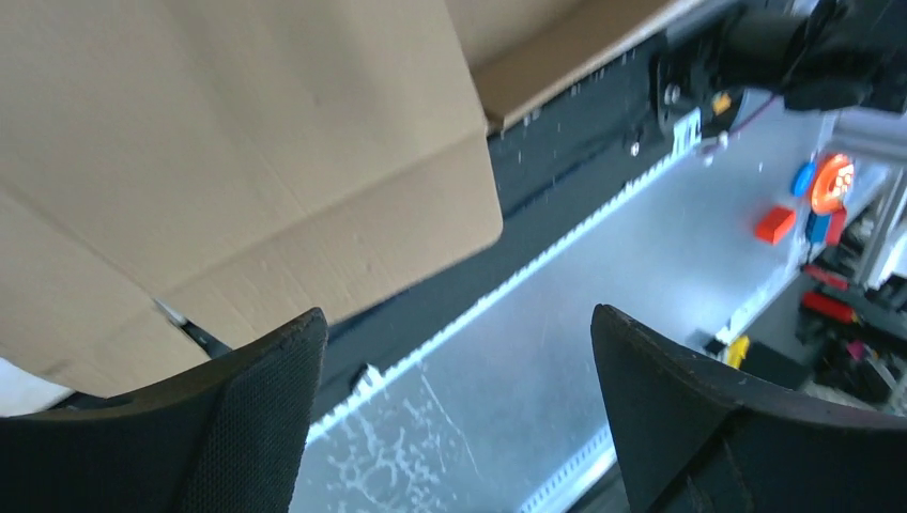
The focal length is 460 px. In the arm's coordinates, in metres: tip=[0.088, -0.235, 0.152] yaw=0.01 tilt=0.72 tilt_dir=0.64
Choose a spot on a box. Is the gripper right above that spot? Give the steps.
Box: pixel (247, 179)
Spot straight below the gripper: (330, 210)
Gap right in the image ≈ -0.031 m
Gap up in the image ≈ 0.017 m
Image right, in the arm's axes = (cos(yaw), sin(yaw)) = (cos(0.01), sin(0.01)) = (1.000, 0.010)
Image up, in the arm's axes = (-sin(yaw), cos(yaw)) = (-0.010, 1.000)
Move = gap right × image right + gap up × image up = -0.031 × (1.000, 0.010) + 0.017 × (-0.010, 1.000) = (-0.031, 0.017) m
Goal = tip + move = (0.088, -0.235) + (-0.031, 0.017) = (0.057, -0.218) m
Length of the move = √((-0.031)² + 0.017²) = 0.035 m
Lined up (within 0.02 m)? 0.035 ≥ 0.02, so no
